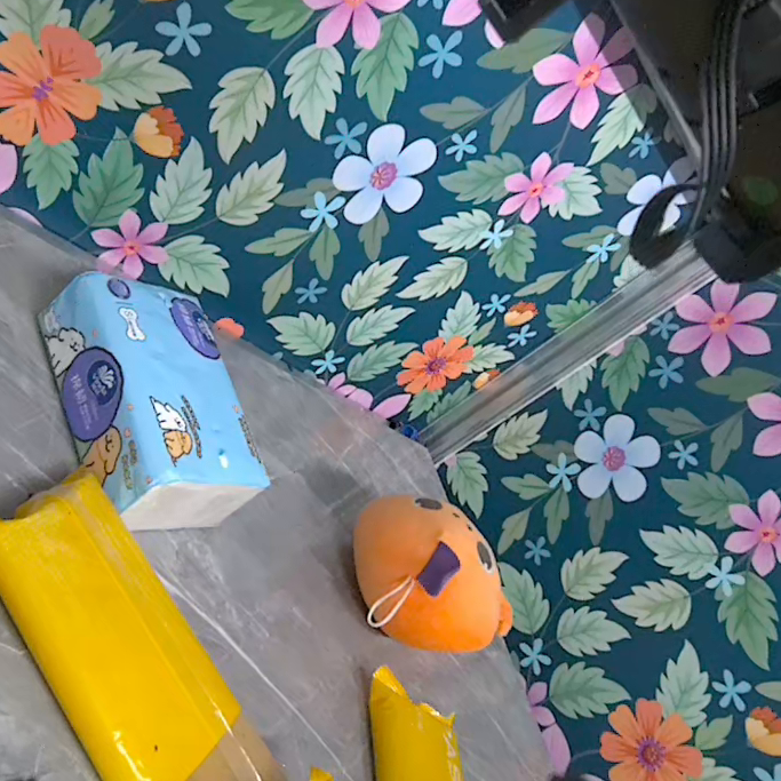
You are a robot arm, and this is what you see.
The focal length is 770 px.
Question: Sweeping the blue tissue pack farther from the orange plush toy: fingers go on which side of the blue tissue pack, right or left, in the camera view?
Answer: right

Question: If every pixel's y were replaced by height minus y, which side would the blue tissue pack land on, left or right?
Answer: left

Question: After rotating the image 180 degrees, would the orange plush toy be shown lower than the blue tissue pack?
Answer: no

